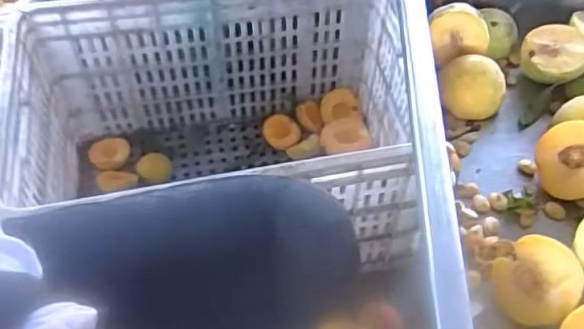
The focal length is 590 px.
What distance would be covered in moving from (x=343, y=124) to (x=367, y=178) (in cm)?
31.5

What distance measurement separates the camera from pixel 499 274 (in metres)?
0.408

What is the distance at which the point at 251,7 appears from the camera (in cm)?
87.9

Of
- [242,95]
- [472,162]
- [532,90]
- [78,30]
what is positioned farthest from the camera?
[242,95]

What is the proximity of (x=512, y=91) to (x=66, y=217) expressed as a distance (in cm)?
40.2

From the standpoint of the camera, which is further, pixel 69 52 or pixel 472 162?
pixel 69 52

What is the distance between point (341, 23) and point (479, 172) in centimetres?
51.8

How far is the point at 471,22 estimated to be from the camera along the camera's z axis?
52.8 cm

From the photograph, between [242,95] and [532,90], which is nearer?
[532,90]

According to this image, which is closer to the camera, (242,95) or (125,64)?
(125,64)

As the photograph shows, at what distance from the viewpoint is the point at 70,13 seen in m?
0.838

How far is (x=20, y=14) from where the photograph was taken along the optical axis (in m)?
0.821

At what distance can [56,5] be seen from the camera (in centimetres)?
83.2

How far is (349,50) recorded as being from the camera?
0.987 metres

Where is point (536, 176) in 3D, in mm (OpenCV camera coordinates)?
(201, 10, 481)

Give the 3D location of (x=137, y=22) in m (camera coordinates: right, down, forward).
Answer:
(-0.219, -0.203, 0.864)

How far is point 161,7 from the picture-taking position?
0.855 m

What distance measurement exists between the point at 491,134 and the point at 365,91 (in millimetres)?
527

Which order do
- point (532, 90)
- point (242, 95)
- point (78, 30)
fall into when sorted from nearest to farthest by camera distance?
point (532, 90), point (78, 30), point (242, 95)

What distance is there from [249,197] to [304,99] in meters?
0.645

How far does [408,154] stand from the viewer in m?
0.655

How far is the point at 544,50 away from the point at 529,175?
129 mm

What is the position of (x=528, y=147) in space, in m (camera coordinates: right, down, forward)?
(0.205, -0.015, 0.508)
